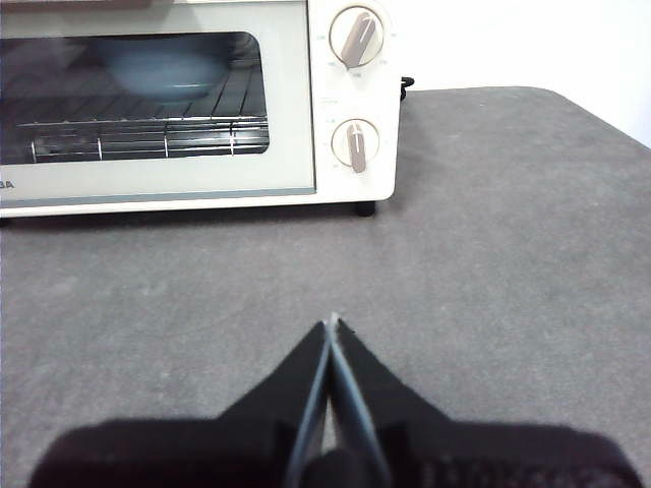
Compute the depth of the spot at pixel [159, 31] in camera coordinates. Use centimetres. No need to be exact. Approximately 30 cm.
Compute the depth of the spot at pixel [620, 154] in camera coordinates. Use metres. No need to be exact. Approximately 0.53 m.
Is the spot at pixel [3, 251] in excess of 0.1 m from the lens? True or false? True.
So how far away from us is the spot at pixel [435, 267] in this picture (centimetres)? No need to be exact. Approximately 35 cm.
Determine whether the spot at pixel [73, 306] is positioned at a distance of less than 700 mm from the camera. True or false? True.
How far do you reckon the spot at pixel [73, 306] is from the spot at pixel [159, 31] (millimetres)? Approximately 190 mm.
